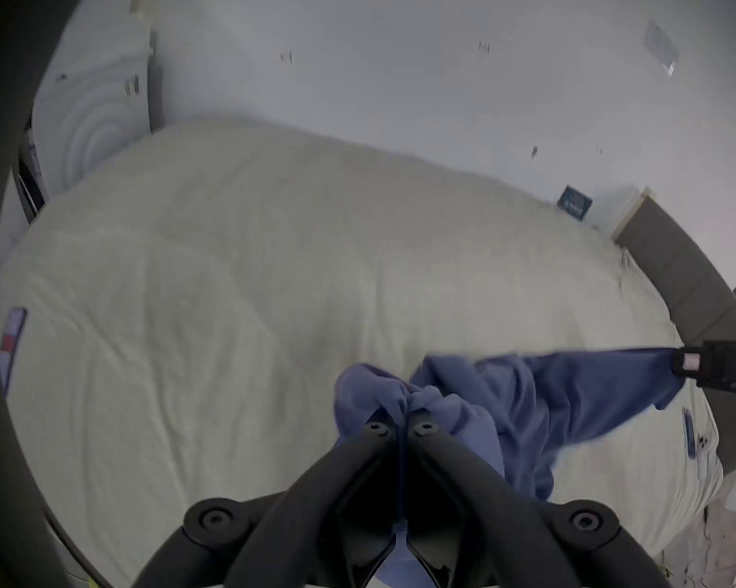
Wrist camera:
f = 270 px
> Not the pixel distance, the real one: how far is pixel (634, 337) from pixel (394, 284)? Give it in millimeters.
657
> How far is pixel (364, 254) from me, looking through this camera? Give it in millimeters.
438
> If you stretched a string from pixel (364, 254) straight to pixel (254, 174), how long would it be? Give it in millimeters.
348
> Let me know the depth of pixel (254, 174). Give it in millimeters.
544
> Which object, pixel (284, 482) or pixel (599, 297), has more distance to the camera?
pixel (599, 297)
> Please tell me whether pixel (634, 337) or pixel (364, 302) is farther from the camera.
pixel (634, 337)
